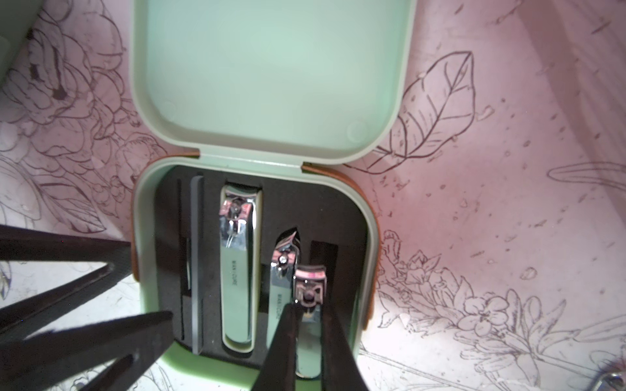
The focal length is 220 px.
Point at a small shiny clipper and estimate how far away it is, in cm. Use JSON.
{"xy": [240, 209], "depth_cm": 9.4}
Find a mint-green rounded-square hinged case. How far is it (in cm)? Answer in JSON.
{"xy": [270, 83], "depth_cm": 9.0}
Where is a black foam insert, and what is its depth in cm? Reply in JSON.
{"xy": [311, 208], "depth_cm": 9.4}
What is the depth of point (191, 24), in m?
0.090
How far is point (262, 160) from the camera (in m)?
0.087
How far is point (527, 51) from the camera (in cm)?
8.3
